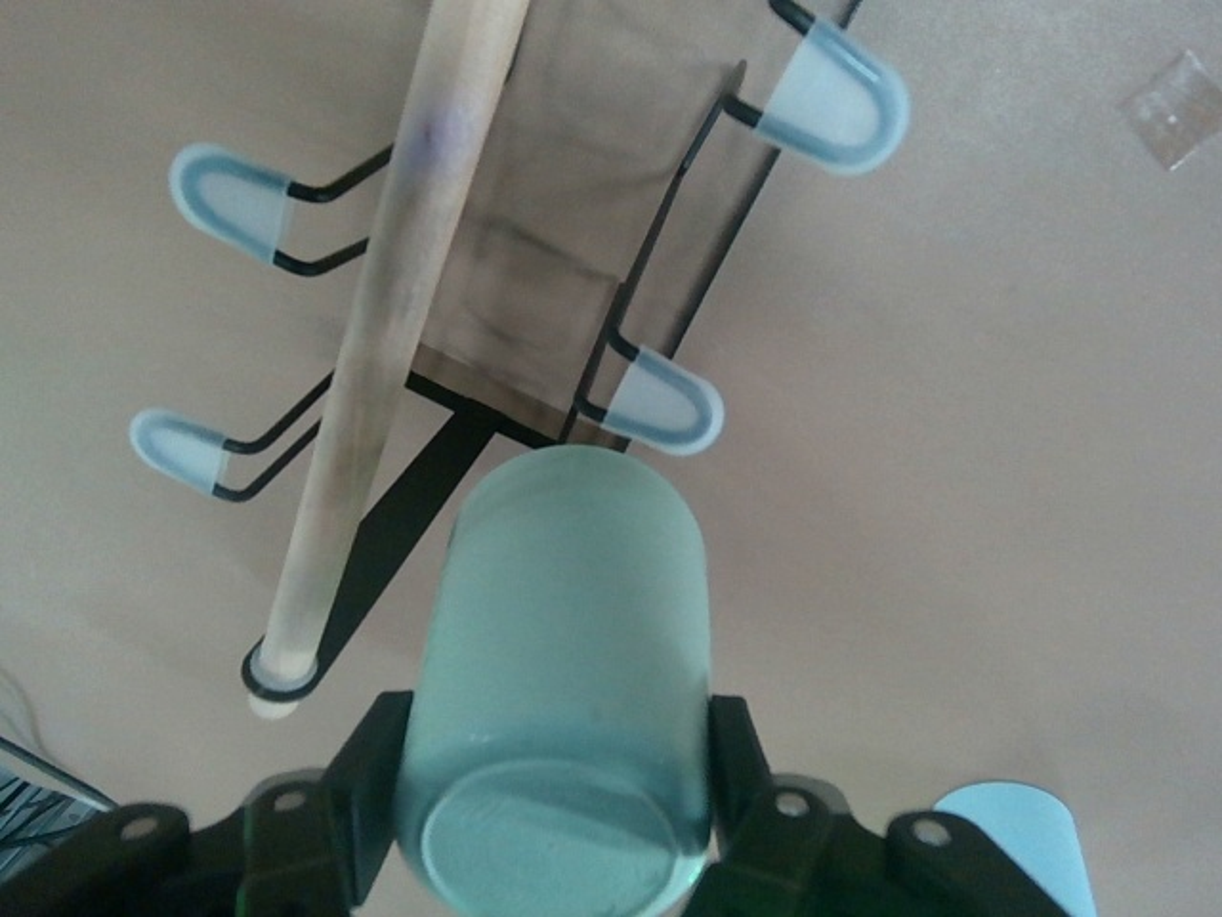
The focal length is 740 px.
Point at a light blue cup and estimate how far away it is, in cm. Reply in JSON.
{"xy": [554, 801], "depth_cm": 12.1}
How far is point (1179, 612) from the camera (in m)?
0.330
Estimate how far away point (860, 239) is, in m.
0.277
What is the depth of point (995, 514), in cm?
32.3
